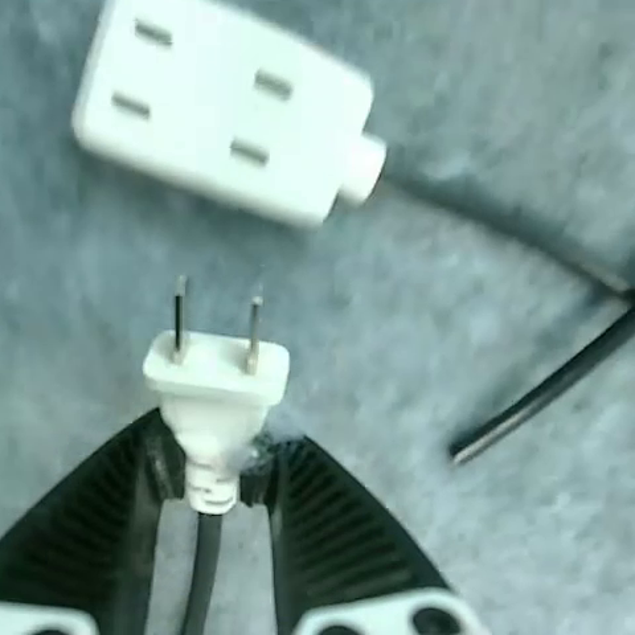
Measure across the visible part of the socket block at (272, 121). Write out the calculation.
True size ≈ 5.4 cm
Opposite edges: (89, 53), (382, 162)
Apparent size = √((382 − 89)² + (162 − 53)²) = 313 px
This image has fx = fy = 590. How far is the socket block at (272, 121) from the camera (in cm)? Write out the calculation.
Depth = focal length × true size ÷ apparent size = 590 × 5.4 ÷ 313 = 10.2 cm
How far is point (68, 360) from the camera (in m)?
0.134
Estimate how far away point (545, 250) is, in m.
0.128
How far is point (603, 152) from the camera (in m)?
0.125
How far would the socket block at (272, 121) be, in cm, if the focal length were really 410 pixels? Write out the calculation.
Depth = focal length × true size ÷ apparent size = 410 × 5.4 ÷ 313 = 7.1 cm
